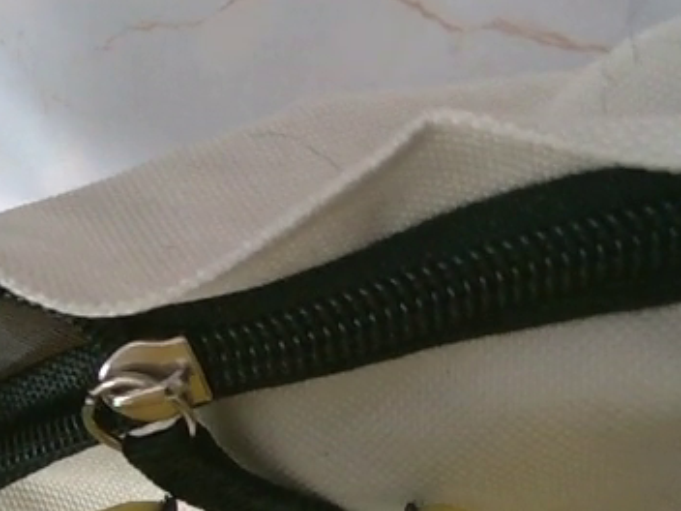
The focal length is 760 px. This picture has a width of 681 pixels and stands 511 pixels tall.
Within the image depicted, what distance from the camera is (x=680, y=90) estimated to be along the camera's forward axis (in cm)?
12.6

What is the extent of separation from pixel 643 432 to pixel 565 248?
30mm

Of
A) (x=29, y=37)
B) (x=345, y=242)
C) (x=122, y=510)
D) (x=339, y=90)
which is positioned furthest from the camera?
(x=29, y=37)

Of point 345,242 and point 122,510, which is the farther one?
point 345,242

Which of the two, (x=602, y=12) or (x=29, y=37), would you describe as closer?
(x=602, y=12)

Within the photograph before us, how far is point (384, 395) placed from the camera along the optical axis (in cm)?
12.6

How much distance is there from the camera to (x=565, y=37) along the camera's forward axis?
5.50 inches

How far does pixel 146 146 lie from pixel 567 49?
10.0cm

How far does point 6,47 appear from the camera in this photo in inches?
8.37

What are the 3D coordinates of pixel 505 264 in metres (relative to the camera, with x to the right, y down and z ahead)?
(0.023, 0.001, 0.110)

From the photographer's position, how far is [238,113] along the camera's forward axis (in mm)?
172

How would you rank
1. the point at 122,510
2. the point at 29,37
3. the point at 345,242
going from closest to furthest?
the point at 122,510, the point at 345,242, the point at 29,37

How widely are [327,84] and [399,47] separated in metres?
0.017

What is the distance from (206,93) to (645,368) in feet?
0.370

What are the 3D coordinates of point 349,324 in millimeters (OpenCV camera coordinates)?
(1, 10, 115)

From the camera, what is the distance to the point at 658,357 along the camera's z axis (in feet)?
0.369

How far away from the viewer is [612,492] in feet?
0.387

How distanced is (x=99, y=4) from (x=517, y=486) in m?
0.157

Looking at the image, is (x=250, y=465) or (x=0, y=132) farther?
(x=0, y=132)

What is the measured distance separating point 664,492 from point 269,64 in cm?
11.4

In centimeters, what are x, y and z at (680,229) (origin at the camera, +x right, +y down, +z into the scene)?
(4.6, -0.4, 10.7)

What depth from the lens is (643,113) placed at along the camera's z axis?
5.01 inches

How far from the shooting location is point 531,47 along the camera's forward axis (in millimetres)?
143
